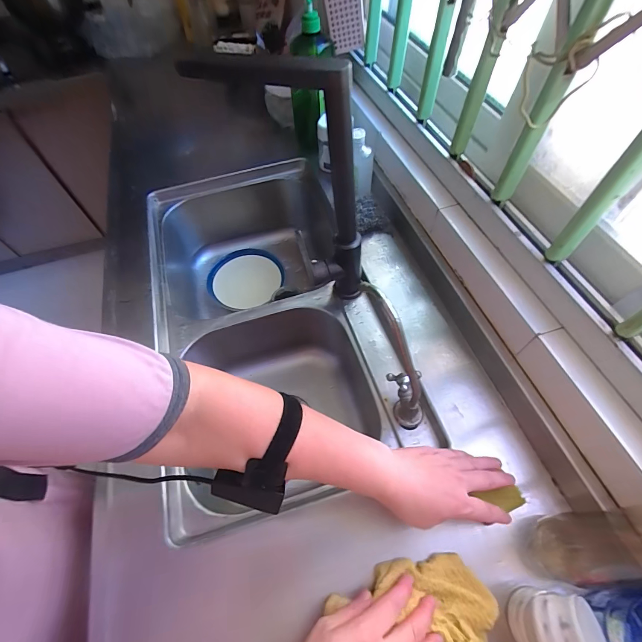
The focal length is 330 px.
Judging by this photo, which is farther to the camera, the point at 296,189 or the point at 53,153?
the point at 53,153

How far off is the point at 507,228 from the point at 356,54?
1.596 feet

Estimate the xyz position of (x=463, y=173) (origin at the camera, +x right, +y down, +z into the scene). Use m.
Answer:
(0.213, -0.220, 0.504)

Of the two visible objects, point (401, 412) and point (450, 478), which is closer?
point (450, 478)

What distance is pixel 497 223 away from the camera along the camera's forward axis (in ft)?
1.53

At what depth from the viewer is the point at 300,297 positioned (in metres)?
0.62

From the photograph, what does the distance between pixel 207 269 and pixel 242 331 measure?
0.987 feet

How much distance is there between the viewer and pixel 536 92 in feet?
1.17

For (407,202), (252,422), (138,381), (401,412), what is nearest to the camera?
(138,381)

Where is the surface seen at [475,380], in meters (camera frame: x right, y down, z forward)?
(0.325, 0.127, 0.703)

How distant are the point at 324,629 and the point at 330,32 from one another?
2.881 feet

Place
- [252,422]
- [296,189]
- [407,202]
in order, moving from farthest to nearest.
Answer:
[296,189] > [407,202] > [252,422]

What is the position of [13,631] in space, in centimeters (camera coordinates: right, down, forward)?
(-26.8, 27.1, 28.0)

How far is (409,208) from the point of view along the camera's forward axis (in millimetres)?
610

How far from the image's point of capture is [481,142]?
50.8cm

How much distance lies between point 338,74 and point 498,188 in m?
0.26

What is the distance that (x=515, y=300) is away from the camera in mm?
463

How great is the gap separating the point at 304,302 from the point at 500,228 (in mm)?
328

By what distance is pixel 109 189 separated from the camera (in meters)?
1.24

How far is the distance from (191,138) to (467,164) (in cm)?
88.8

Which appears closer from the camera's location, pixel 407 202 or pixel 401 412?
pixel 401 412

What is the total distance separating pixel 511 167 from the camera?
418 mm

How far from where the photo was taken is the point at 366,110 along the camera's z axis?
648 mm
